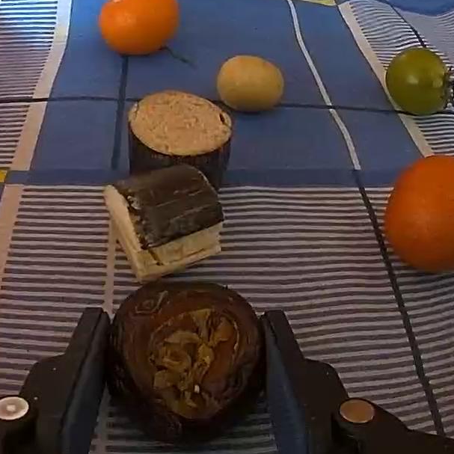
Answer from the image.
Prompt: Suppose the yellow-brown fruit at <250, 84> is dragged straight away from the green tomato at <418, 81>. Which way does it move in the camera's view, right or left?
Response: left

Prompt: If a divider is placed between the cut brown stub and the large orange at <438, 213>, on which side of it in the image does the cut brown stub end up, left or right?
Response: left

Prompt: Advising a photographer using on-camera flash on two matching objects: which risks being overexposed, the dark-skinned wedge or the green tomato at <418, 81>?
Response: the dark-skinned wedge

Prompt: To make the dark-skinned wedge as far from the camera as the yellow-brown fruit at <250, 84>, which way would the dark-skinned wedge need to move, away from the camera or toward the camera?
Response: away from the camera

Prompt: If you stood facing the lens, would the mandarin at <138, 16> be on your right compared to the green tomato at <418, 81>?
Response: yes

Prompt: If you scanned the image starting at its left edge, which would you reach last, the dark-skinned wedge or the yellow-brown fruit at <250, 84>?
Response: the yellow-brown fruit

